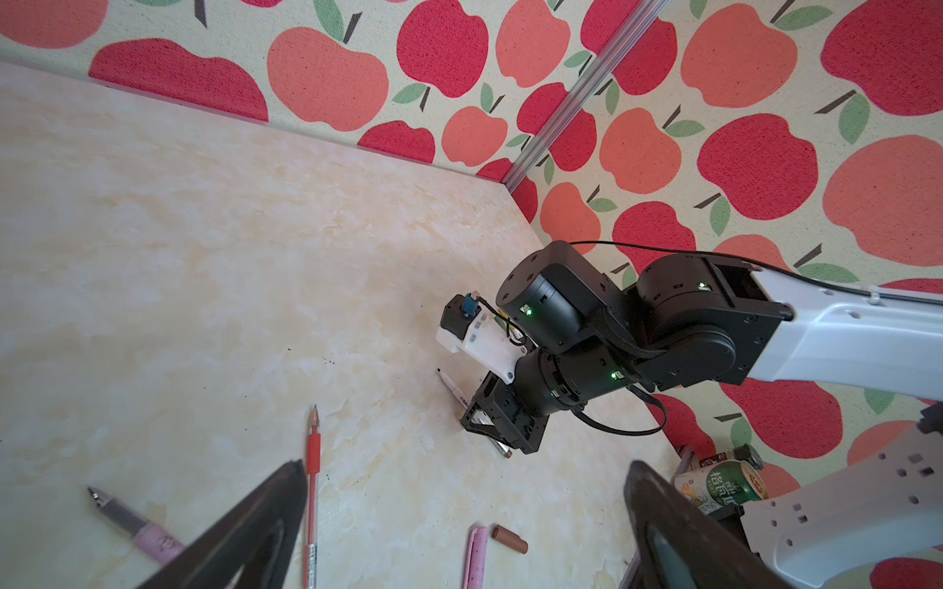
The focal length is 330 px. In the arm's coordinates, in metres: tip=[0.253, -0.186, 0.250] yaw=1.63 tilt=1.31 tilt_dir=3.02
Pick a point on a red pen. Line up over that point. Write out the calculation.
Red pen: pixel (312, 459)
Where the gripper would land: (279, 580)
Error right in the image ≈ -0.002 m
Error up in the image ≈ 0.074 m
Image right, in the arm's axes = (cos(yaw), sin(yaw)) = (cos(1.63), sin(1.63)) = (-0.059, 0.998)
Image up, in the arm's axes = (-sin(yaw), cos(yaw)) = (-0.998, -0.059)
Move = error right × image right + error up × image up = -0.002 × (-0.059, 0.998) + 0.074 × (-0.998, -0.059) = (-0.074, -0.006) m
Goal = tip + move = (0.253, -0.186) + (-0.074, -0.006) = (0.179, -0.192) m
Distance to move = √((-0.074)² + (-0.006)²) = 0.074 m
Lined up before moving (within 0.02 m)? 0.074 ≥ 0.02, so no
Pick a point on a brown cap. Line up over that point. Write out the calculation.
Brown cap: pixel (502, 534)
Where the gripper would land: (279, 580)
Error right in the image ≈ 0.202 m
Error up in the image ≈ 0.041 m
Image right, in the arm's axes = (cos(yaw), sin(yaw)) = (cos(1.63), sin(1.63)) = (-0.059, 0.998)
Image up, in the arm's axes = (-sin(yaw), cos(yaw)) = (-0.998, -0.059)
Move = error right × image right + error up × image up = 0.202 × (-0.059, 0.998) + 0.041 × (-0.998, -0.059) = (-0.053, 0.199) m
Goal = tip + move = (0.253, -0.186) + (-0.053, 0.199) = (0.200, 0.013) m
Distance to move = √((-0.053)² + 0.199²) = 0.206 m
Lined up before moving (within 0.02 m)? 0.206 ≥ 0.02, so no
